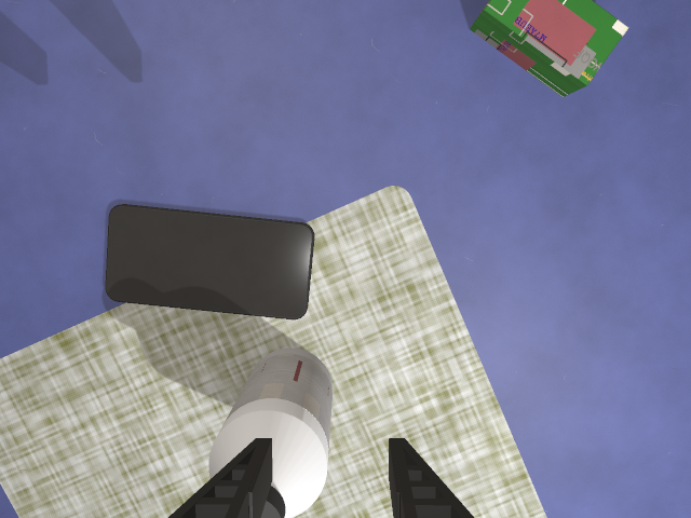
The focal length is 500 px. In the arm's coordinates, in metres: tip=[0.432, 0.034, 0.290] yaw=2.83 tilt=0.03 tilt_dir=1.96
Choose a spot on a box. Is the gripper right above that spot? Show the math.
Box: pixel (552, 38)
Where the gripper would land: (339, 302)
Gap right in the image ≈ 0.147 m
Gap up in the image ≈ 0.189 m
Image right, in the arm's axes = (cos(yaw), sin(yaw)) = (cos(2.83), sin(2.83)) = (-0.952, 0.307)
Image up, in the arm's axes = (-sin(yaw), cos(yaw)) = (-0.307, -0.952)
Move = gap right · image right + gap up · image up = 0.147 · (-0.952, 0.307) + 0.189 · (-0.307, -0.952) = (-0.198, -0.135) m
New position = tip + move = (0.432, 0.034) + (-0.198, -0.135) = (0.234, -0.101) m
Length of the move = √((-0.198)² + (-0.135)²) = 0.240 m
Lined up (within 0.02 m)? 0.240 ≥ 0.02, so no
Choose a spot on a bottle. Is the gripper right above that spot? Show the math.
Bottle: pixel (293, 423)
Where the gripper would land: (339, 302)
Gap right in the image ≈ -0.025 m
Gap up in the image ≈ -0.044 m
Image right, in the arm's axes = (cos(yaw), sin(yaw)) = (cos(2.83), sin(2.83)) = (-0.952, 0.307)
Image up, in the arm's axes = (-sin(yaw), cos(yaw)) = (-0.307, -0.952)
Move = gap right · image right + gap up · image up = -0.025 · (-0.952, 0.307) + (-0.044) · (-0.307, -0.952) = (0.037, 0.034) m
New position = tip + move = (0.432, 0.034) + (0.037, 0.034) = (0.469, 0.068) m
Length of the move = √(0.037² + 0.034²) = 0.050 m
Lined up (within 0.02 m)? 0.050 ≥ 0.02, so no
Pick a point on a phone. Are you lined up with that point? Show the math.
Phone: pixel (208, 261)
Where the gripper would land: (339, 302)
Gap right in the image ≈ -0.101 m
Gap up in the image ≈ 0.035 m
Image right, in the arm's axes = (cos(yaw), sin(yaw)) = (cos(2.83), sin(2.83)) = (-0.952, 0.307)
Image up, in the arm's axes = (-sin(yaw), cos(yaw)) = (-0.307, -0.952)
Move = gap right · image right + gap up · image up = -0.101 · (-0.952, 0.307) + 0.035 · (-0.307, -0.952) = (0.085, -0.064) m
New position = tip + move = (0.432, 0.034) + (0.085, -0.064) = (0.517, -0.030) m
Length of the move = √(0.085² + (-0.064)²) = 0.106 m
Lined up (within 0.02 m)? 0.106 ≥ 0.02, so no
